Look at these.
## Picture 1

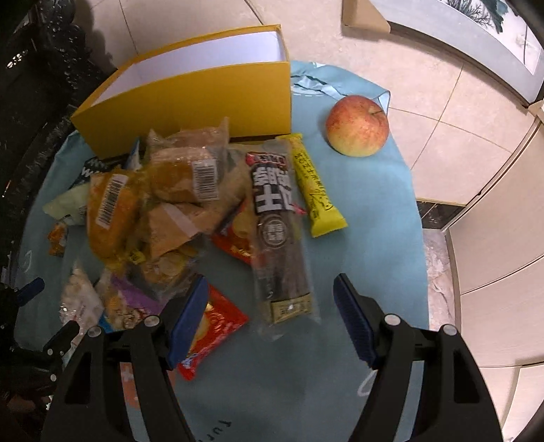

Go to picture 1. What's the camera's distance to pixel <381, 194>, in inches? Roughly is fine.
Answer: 9
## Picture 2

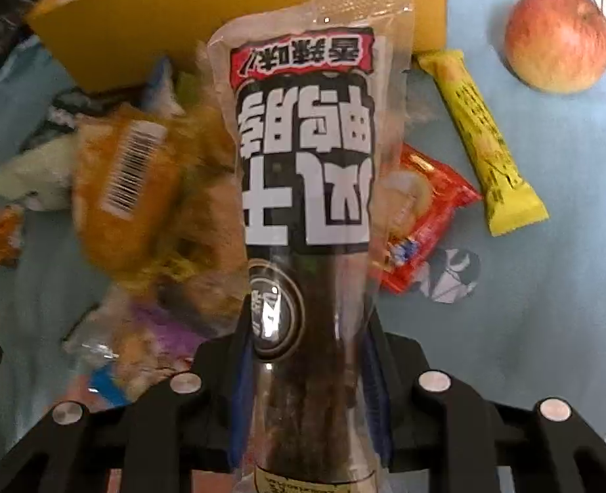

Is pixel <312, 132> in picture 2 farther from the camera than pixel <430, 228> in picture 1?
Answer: no
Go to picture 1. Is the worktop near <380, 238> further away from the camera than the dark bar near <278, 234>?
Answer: yes
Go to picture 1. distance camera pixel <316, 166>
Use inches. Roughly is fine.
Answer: 10
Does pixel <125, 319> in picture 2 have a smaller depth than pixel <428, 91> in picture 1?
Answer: yes
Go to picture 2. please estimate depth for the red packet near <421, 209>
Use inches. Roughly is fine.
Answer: 8
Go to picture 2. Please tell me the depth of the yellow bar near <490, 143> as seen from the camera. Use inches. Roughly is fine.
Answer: 8
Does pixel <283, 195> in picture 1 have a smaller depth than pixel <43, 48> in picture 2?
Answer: yes
